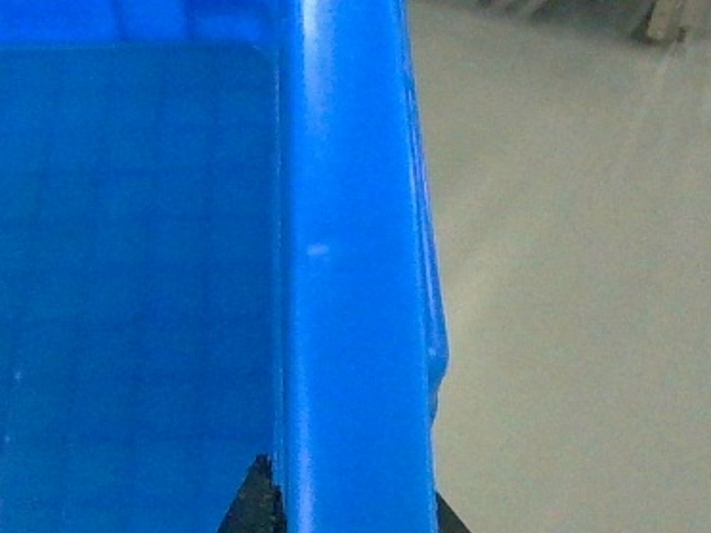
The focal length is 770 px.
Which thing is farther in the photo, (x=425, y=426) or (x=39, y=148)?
(x=39, y=148)

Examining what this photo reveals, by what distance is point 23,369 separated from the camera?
241 millimetres

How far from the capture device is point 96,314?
0.252 metres

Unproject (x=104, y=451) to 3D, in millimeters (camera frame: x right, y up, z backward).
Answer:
(-79, -59, -232)

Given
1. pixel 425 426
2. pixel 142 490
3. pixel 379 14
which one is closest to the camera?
pixel 425 426

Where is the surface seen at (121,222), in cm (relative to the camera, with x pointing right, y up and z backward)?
(-8.4, 1.6, -26.9)

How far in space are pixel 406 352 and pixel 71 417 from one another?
0.178 meters

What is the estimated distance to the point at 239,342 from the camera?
259 millimetres

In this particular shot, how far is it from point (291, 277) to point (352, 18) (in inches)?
1.62

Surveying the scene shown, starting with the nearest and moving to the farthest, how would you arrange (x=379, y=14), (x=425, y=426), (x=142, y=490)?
(x=425, y=426)
(x=379, y=14)
(x=142, y=490)

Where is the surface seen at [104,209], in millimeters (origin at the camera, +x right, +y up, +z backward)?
(-91, 21, -271)

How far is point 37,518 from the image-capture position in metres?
0.221

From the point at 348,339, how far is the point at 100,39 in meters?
0.247

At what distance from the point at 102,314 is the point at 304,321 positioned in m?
0.178

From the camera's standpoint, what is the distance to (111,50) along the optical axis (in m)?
0.295

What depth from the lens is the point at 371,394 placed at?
8.8 cm

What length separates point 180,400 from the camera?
0.243m

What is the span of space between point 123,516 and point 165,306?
0.232ft

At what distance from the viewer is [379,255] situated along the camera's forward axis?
0.099m

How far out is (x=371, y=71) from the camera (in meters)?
0.108

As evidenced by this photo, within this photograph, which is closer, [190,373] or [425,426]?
[425,426]

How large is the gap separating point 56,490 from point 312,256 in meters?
0.170

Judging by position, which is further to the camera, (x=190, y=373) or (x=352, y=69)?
(x=190, y=373)
